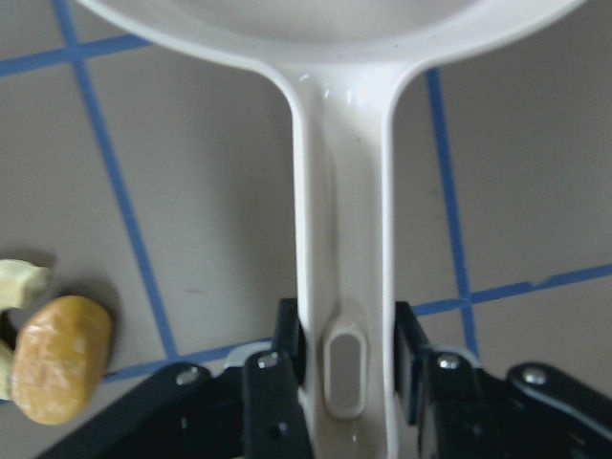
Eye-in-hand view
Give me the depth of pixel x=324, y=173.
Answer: Maybe 14.4 cm.
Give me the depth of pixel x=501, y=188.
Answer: Maybe 34.2 cm.
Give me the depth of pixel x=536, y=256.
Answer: Maybe 34.9 cm.
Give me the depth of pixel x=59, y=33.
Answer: Maybe 31.0 cm.
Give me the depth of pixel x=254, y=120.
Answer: Maybe 32.4 cm.
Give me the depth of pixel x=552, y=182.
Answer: Maybe 34.3 cm.
